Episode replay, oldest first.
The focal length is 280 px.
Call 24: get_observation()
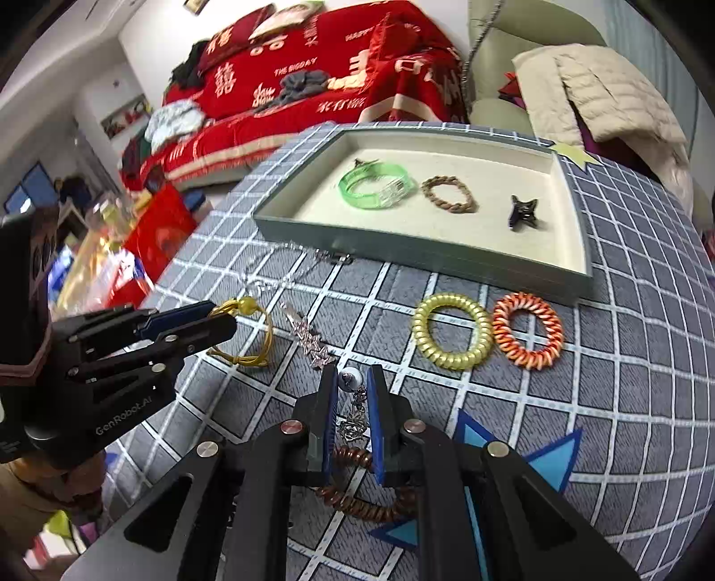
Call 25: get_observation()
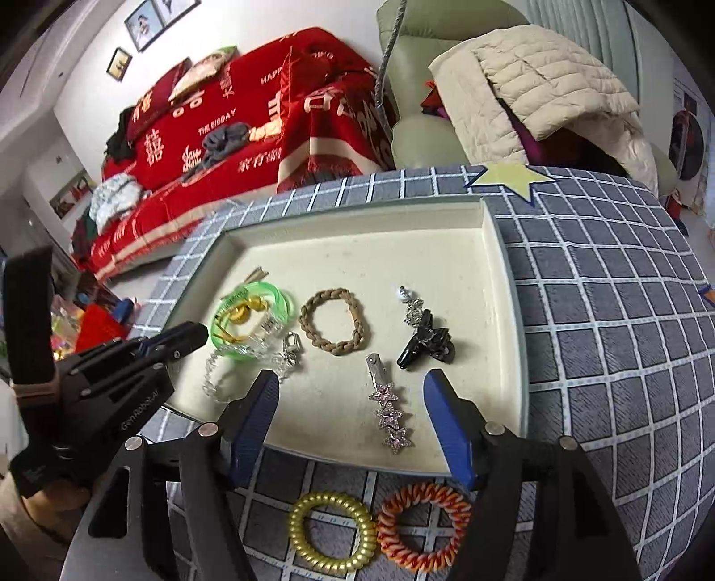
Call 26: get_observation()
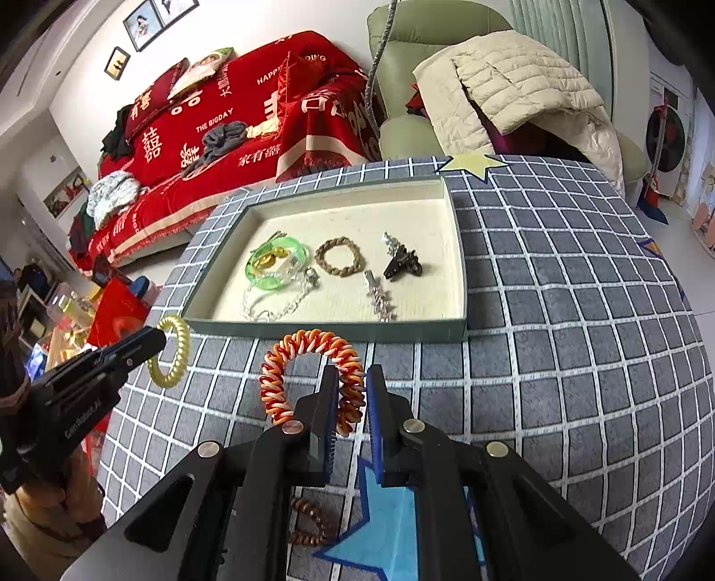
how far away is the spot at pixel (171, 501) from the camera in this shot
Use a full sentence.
In camera coordinates, the spot at pixel (171, 501) has a depth of 42 millimeters.

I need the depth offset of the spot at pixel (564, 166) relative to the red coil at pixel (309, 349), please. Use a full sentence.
With the red coil at pixel (309, 349) set to zero depth, the spot at pixel (564, 166) sits at 183 millimeters.

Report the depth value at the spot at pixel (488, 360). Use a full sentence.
The spot at pixel (488, 360) sits 196 millimeters from the camera.

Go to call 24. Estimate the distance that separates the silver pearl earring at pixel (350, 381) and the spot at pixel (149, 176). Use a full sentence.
A straight line from the silver pearl earring at pixel (350, 381) to the spot at pixel (149, 176) would be 730 millimeters long.

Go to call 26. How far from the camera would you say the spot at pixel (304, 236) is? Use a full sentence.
From the lens, the spot at pixel (304, 236) is about 350 millimeters away.

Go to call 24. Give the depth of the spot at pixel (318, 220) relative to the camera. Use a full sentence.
From the lens, the spot at pixel (318, 220) is about 273 millimeters away.

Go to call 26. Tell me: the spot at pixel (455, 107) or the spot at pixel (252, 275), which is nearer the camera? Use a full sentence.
Checking the spot at pixel (455, 107) against the spot at pixel (252, 275), the one with less depth is the spot at pixel (252, 275).

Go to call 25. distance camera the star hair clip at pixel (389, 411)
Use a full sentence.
The distance between the lens and the star hair clip at pixel (389, 411) is 154 millimeters.

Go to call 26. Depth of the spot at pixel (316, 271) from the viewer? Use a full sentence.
From the lens, the spot at pixel (316, 271) is about 299 millimeters away.

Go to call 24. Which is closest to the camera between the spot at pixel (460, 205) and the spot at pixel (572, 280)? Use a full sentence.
Of the spot at pixel (460, 205) and the spot at pixel (572, 280), nearest the camera position is the spot at pixel (572, 280).

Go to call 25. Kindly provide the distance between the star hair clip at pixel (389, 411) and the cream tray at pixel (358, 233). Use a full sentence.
The distance of the star hair clip at pixel (389, 411) from the cream tray at pixel (358, 233) is about 180 millimeters.

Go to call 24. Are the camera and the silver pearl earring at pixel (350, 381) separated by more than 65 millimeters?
Yes.

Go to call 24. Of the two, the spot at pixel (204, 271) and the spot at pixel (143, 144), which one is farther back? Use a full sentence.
Given the spot at pixel (204, 271) and the spot at pixel (143, 144), the farther one from the lens is the spot at pixel (143, 144).

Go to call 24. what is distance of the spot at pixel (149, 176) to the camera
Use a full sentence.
The z-distance from the camera to the spot at pixel (149, 176) is 505 millimeters.

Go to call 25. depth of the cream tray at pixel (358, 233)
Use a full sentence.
Relative to the camera, the cream tray at pixel (358, 233) sits at a depth of 271 millimeters.

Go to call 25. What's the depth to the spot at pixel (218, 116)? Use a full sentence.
Looking through the camera, the spot at pixel (218, 116) is about 1205 millimeters away.

